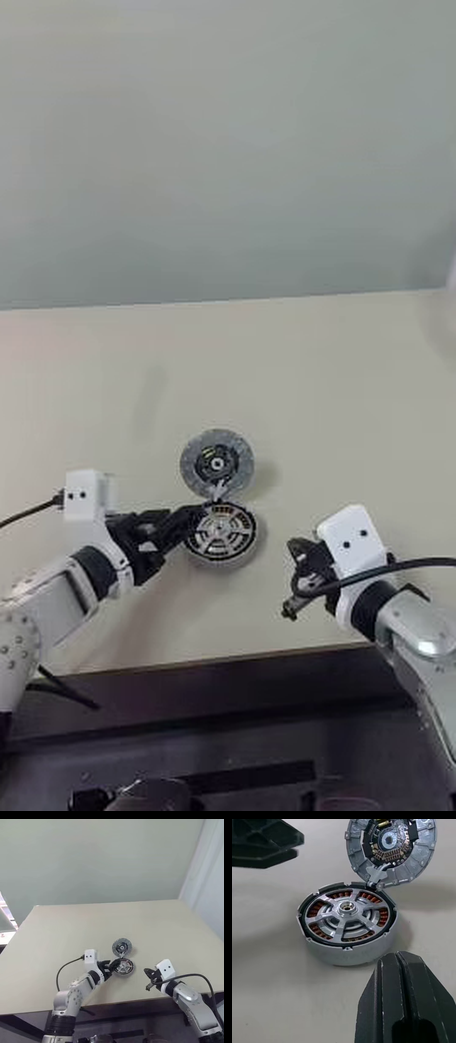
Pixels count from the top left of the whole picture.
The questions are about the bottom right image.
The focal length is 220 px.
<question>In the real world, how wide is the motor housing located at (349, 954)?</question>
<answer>87 mm</answer>
